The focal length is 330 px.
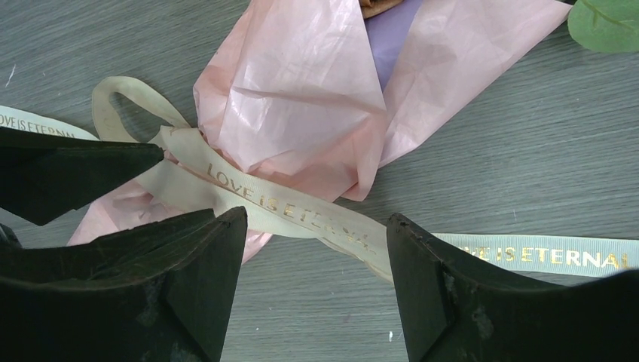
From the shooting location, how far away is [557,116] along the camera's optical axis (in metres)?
0.206

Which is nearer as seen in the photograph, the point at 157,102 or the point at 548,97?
the point at 548,97

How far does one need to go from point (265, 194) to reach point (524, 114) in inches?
6.84

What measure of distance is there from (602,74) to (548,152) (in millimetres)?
54

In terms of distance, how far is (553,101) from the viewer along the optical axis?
0.205 metres

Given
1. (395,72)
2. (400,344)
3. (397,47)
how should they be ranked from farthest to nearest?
(400,344) → (395,72) → (397,47)

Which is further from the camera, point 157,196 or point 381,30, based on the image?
point 157,196

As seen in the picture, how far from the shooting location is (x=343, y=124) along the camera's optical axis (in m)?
0.173

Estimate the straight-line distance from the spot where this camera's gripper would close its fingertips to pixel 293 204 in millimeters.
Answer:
42

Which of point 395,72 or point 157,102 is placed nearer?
point 395,72

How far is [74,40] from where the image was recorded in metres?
0.290

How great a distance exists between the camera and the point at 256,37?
156mm

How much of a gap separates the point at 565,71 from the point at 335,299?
22.1 cm

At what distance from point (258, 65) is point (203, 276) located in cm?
10.4

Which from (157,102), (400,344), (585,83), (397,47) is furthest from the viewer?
(157,102)

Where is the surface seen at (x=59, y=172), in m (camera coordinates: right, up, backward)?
(-0.133, 0.005, -0.163)

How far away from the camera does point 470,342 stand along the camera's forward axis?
0.068m

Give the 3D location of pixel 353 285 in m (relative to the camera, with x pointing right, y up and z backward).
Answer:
(0.024, -0.080, -0.251)

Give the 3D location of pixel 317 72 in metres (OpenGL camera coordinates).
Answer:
(-0.002, 0.051, -0.151)

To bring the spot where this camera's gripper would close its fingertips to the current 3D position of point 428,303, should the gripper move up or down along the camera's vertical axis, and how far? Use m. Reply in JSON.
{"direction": "down", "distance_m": 0.018}

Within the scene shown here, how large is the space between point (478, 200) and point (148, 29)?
0.293m

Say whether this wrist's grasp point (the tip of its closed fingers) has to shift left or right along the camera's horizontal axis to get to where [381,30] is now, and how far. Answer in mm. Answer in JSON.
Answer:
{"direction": "right", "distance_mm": 30}

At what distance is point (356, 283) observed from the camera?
0.251 m

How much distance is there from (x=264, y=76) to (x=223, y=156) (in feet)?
0.187

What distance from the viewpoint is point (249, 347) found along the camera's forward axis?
0.280m

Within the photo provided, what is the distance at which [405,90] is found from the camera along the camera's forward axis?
0.620ft

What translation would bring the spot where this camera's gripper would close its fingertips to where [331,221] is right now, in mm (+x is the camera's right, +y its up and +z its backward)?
(9, -6, -40)
